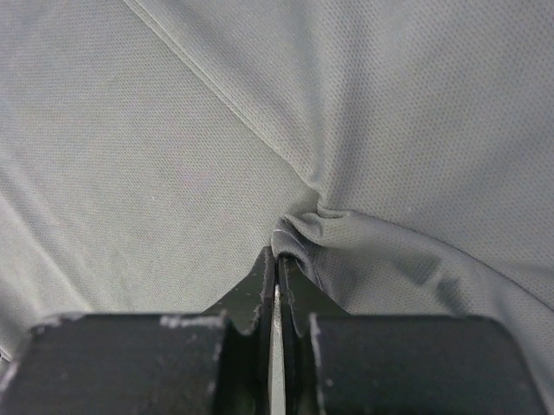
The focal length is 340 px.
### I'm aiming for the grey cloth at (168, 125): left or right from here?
left

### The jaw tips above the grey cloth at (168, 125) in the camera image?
no

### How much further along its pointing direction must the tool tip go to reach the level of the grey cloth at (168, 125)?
0.046 m

